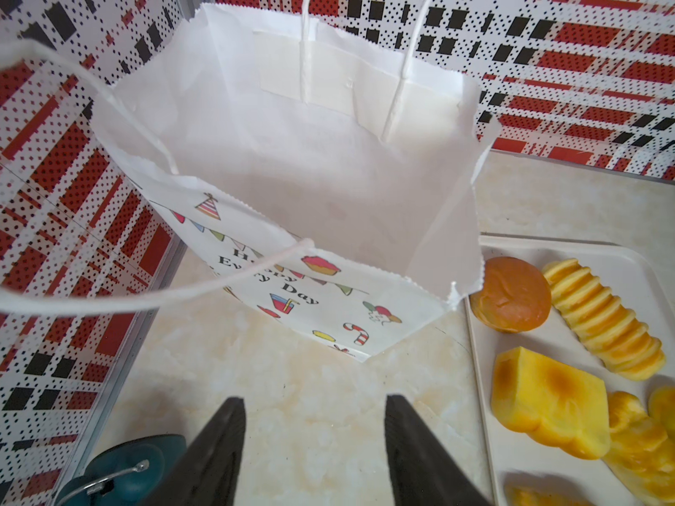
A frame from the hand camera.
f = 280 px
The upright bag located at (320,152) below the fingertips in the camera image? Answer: No.
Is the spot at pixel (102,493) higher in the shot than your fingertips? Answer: No.
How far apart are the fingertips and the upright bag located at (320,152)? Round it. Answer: Straight-line range from the fingertips to the upright bag located at (320,152): 9 inches.
